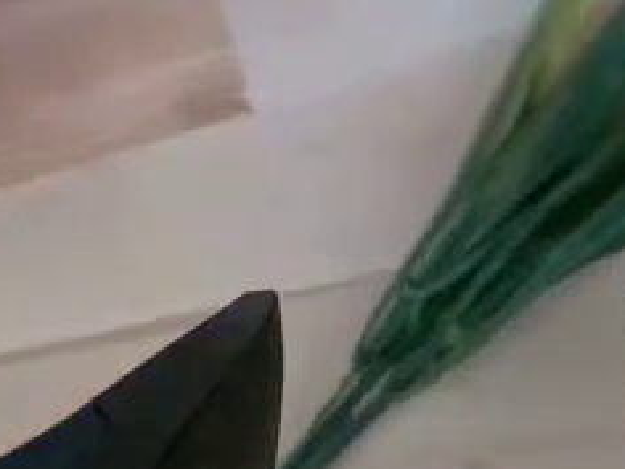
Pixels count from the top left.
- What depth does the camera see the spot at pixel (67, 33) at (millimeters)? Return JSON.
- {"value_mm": 221}
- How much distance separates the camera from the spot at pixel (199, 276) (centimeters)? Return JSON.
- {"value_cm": 22.4}
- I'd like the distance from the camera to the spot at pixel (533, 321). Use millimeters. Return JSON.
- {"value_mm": 193}
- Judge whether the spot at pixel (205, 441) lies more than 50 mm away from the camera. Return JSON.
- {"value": true}
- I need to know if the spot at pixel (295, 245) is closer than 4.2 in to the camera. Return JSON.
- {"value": false}
